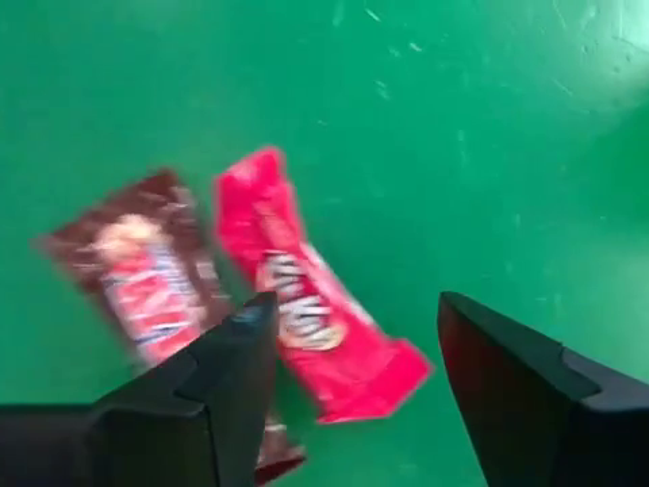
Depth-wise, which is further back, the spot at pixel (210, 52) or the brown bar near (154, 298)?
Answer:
spot at pixel (210, 52)
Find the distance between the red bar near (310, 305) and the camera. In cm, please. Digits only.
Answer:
12.7
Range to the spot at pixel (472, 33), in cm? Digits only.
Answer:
17.8
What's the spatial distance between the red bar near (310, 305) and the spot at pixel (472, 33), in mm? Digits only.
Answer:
133
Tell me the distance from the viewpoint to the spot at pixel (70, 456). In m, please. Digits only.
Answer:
0.034
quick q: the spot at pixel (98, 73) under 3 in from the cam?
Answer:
No
